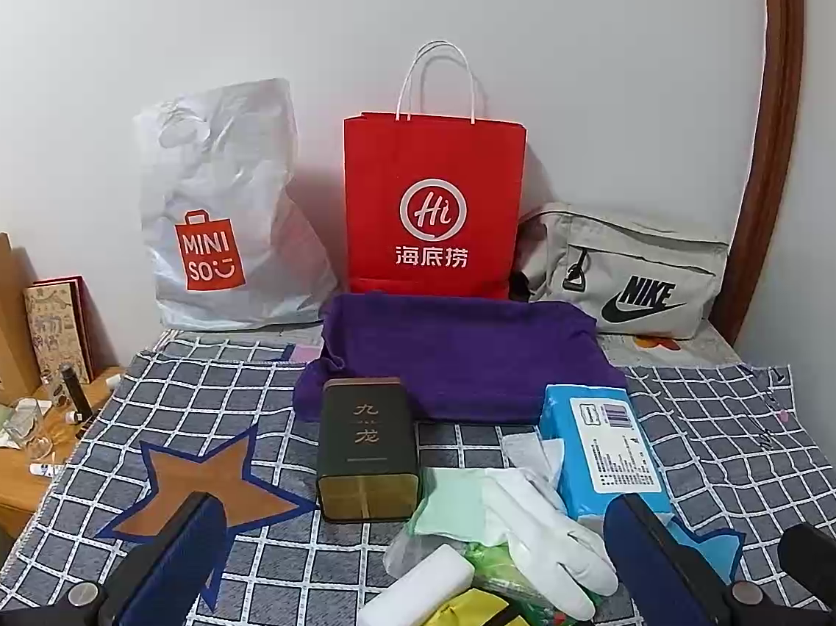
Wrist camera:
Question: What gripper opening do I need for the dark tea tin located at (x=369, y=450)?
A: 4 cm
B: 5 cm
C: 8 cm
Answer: C

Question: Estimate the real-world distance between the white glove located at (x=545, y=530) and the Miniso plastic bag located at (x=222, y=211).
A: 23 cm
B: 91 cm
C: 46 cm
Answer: C

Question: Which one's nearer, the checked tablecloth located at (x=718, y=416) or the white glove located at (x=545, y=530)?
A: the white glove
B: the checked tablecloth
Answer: A

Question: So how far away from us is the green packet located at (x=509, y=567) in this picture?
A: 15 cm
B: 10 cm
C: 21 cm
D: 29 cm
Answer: D

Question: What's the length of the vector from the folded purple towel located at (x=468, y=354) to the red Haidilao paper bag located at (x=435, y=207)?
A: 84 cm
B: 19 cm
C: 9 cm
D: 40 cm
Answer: B

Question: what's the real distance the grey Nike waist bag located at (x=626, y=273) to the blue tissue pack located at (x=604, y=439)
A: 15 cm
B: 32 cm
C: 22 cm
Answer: B

